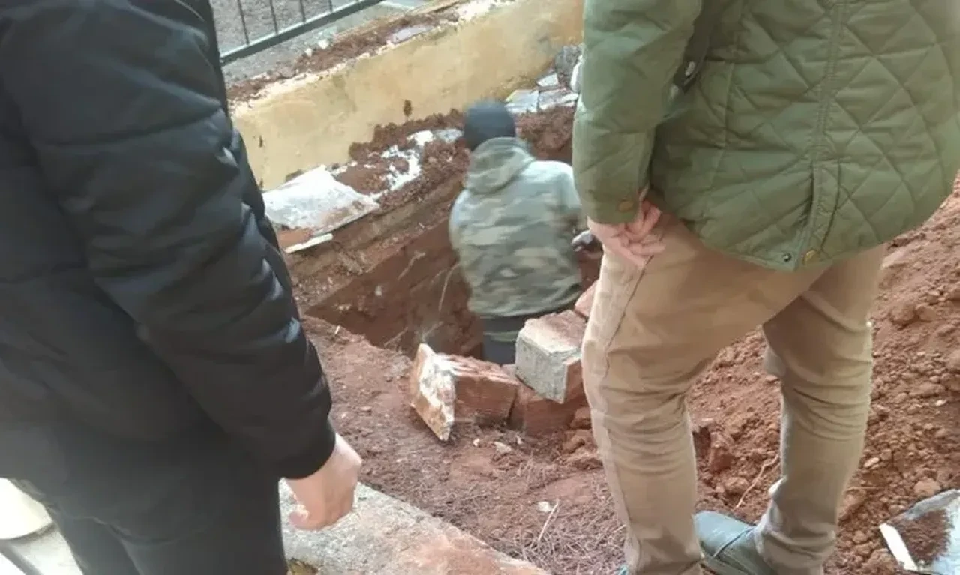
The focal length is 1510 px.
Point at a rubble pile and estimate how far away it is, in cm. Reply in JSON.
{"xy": [508, 386], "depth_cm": 452.3}
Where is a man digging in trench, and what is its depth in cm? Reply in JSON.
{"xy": [514, 230], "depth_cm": 476.8}
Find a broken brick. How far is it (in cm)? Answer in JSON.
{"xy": [459, 390], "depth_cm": 442.7}
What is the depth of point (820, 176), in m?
2.968
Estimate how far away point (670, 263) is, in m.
3.098
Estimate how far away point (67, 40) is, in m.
2.542
